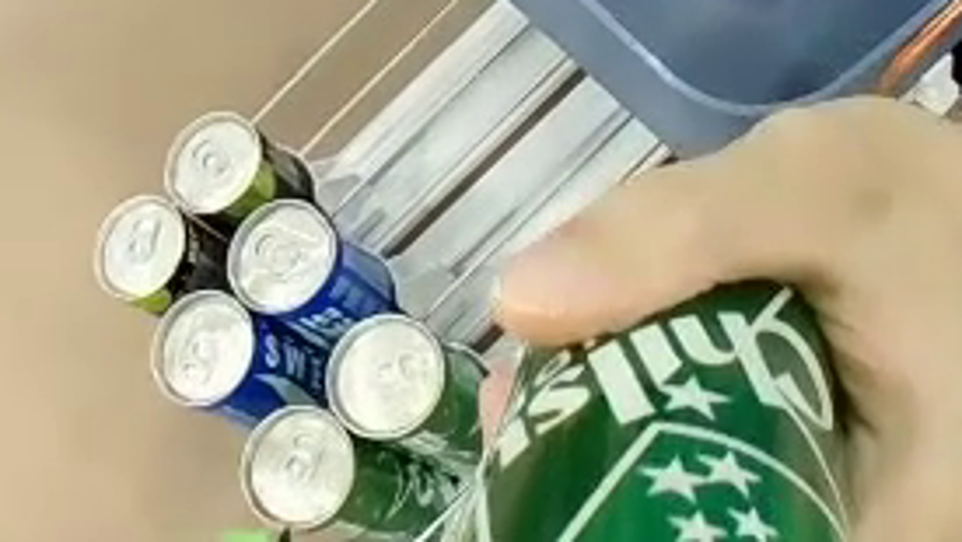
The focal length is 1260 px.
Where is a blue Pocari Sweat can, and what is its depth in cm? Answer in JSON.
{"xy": [232, 361], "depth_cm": 52.1}
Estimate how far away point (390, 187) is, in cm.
69.0
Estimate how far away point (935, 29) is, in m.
0.392
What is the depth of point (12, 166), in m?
0.764
